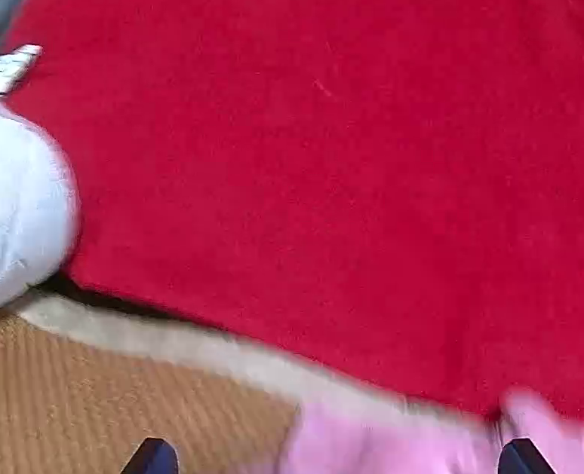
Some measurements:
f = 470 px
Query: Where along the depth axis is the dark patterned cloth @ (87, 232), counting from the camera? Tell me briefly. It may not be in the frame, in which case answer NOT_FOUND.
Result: NOT_FOUND
Query: Give the depth of the spot at pixel (59, 99) relative to the camera. Tell me briefly.
Result: Roughly 18.3 inches.
Query: Estimate depth: the woven tan mat @ (35, 441). Tell me briefly. It may not be in the frame, in which case answer NOT_FOUND.
Result: That's 7.8 inches.
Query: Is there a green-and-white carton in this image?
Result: nope
